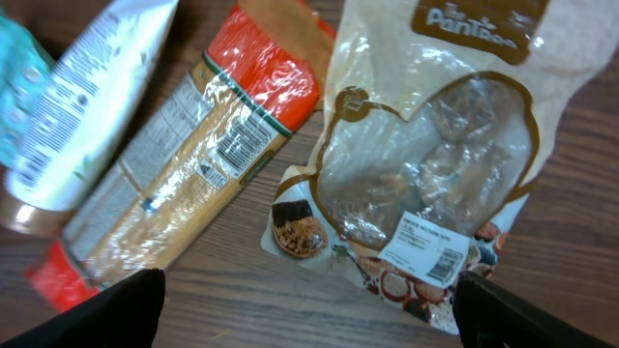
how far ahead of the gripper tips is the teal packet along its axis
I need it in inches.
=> approx. 7.0 in
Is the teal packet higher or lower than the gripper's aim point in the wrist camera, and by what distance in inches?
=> up by 1.9 in
